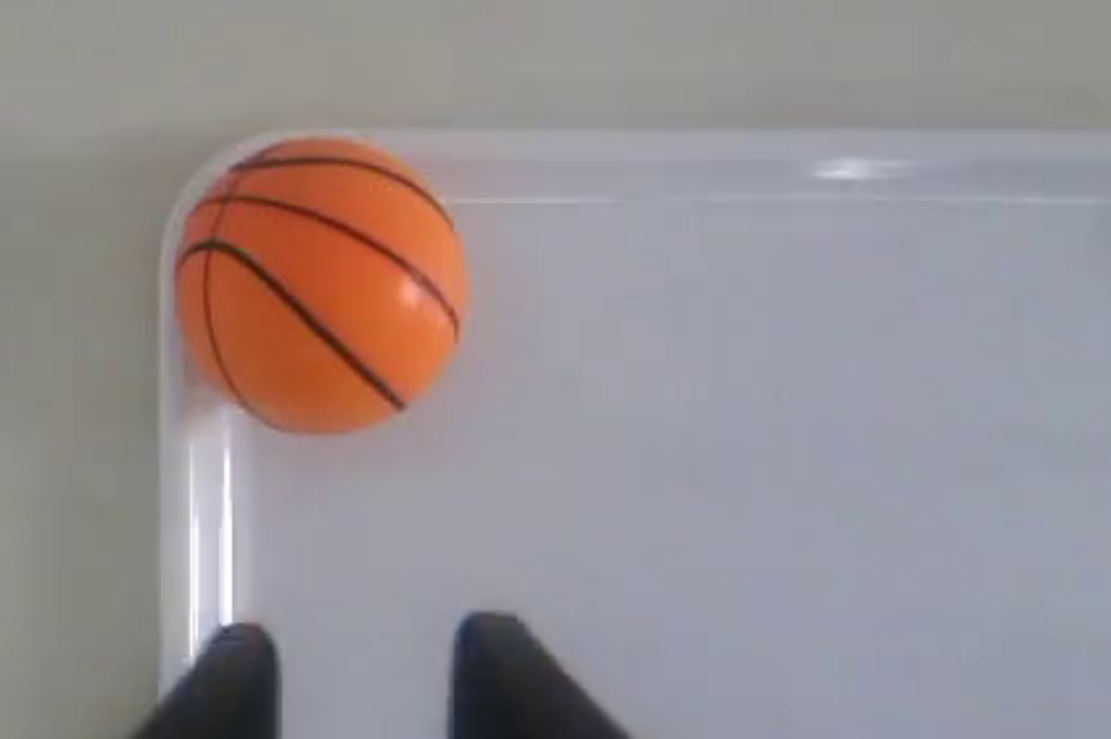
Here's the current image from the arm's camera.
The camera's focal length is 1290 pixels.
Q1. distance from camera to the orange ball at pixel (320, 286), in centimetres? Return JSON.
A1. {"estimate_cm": 24.0}

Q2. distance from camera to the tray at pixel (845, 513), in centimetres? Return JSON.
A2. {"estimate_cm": 30.2}

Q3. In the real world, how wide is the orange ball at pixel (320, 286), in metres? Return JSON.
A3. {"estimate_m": 0.058}

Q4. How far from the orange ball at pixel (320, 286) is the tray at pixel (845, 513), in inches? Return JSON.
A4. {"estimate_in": 5.6}

